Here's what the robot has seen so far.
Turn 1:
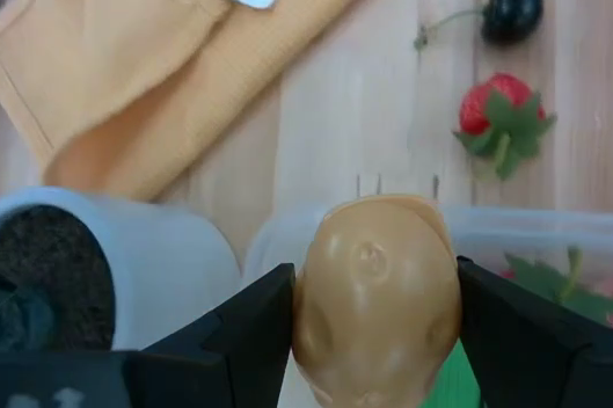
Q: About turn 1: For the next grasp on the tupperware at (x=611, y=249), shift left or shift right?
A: Right
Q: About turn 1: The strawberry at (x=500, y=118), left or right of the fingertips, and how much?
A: Right by 51 mm
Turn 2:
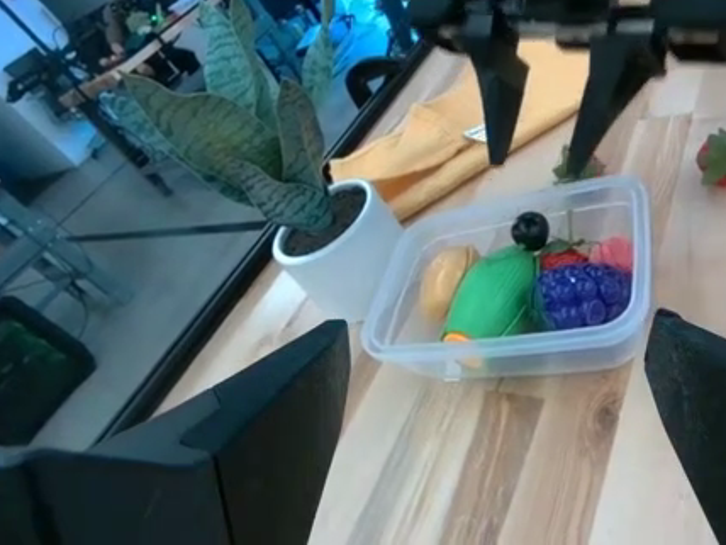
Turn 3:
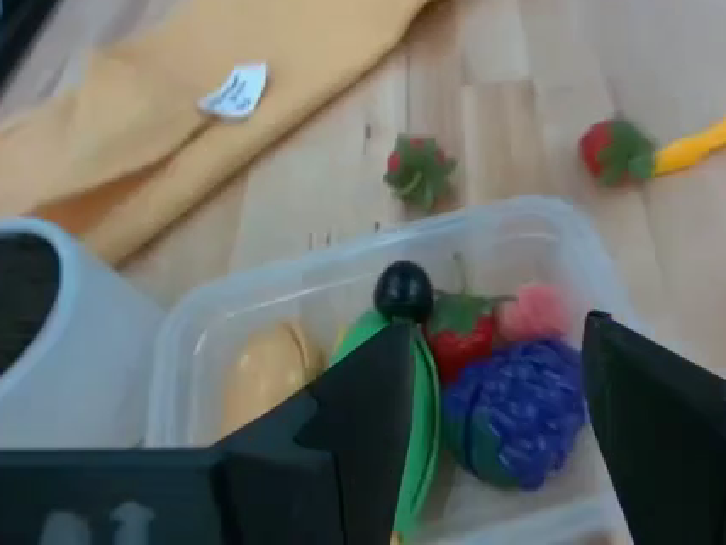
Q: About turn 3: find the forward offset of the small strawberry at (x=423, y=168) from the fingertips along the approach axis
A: ~179 mm
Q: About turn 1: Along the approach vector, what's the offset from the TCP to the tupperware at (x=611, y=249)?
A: ~40 mm
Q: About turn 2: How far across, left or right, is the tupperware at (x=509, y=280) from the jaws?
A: Right by 30 mm
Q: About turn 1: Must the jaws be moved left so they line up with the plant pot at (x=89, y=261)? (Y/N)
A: Y
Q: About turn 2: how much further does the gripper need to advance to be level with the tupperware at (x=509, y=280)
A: ~211 mm
